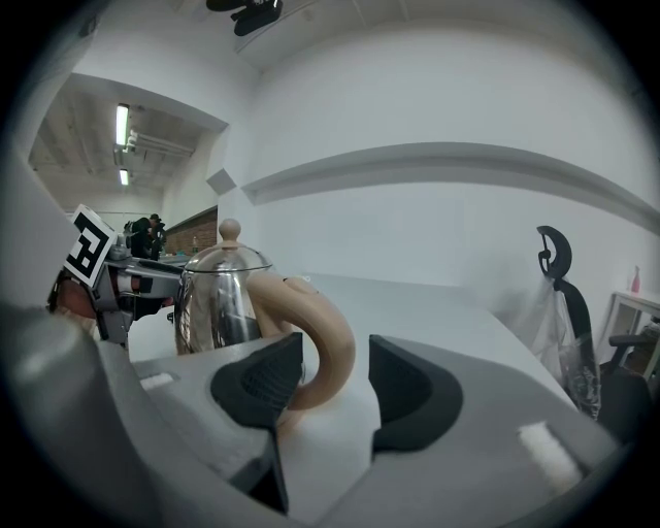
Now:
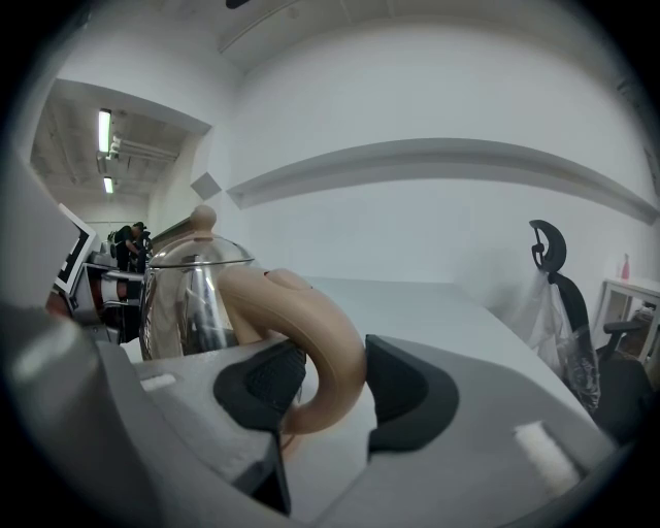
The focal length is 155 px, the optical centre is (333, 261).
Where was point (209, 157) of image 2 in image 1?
[225, 154]
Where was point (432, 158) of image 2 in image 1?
[444, 161]
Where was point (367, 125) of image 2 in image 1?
[380, 127]
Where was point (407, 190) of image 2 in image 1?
[418, 192]
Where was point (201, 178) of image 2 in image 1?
[217, 174]
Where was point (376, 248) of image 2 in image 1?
[385, 248]
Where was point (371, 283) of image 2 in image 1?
[379, 282]
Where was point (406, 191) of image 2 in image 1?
[417, 193]
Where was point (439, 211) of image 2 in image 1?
[449, 215]
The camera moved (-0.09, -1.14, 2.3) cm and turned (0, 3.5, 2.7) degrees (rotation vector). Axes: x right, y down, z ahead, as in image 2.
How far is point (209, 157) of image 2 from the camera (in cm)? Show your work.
Same point in image 1: (225, 154)
Lens distortion: too large to triangulate
Depth ~ 93.0 cm
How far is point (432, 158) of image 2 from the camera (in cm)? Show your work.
Same point in image 1: (444, 161)
Lens distortion: too large to triangulate
Depth ~ 67.4 cm
